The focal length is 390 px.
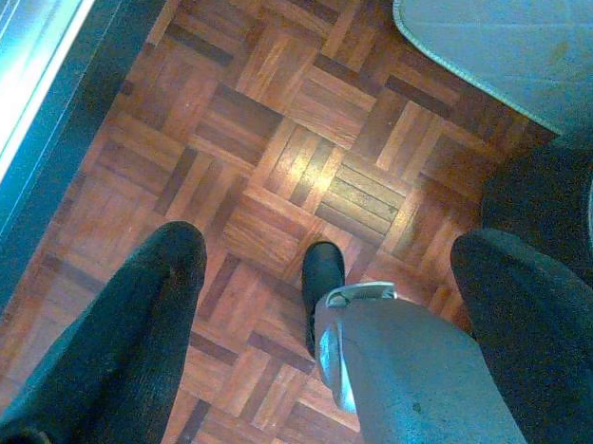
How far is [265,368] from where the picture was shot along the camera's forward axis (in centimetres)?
64.9

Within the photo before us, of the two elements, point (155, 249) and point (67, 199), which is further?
point (67, 199)

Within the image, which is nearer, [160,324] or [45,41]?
[160,324]

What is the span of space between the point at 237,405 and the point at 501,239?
659 mm

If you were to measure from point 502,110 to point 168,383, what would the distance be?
2.296 feet

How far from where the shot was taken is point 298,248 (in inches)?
25.53

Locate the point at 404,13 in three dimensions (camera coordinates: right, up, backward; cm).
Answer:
(15.9, 30.8, -56.7)

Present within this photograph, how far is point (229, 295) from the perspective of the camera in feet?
2.13

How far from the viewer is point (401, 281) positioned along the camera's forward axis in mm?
650

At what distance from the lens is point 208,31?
637 millimetres

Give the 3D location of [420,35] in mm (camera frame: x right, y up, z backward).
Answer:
(190, 286, -589)

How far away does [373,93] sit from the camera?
63.7 centimetres

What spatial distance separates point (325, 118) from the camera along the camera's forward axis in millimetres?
641

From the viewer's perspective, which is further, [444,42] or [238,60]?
[238,60]

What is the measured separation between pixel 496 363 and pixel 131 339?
0.07 metres

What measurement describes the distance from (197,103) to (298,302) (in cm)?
37.0

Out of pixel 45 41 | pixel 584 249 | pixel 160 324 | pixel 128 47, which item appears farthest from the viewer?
pixel 128 47

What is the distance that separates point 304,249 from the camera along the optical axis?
25.53 inches

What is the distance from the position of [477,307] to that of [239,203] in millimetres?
573

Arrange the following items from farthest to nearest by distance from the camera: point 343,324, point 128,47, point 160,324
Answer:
point 128,47 > point 343,324 > point 160,324

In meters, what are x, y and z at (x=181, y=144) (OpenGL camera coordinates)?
(-0.191, 0.128, -0.643)

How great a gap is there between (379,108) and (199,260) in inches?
23.60

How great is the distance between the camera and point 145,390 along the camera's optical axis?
0.209 feet
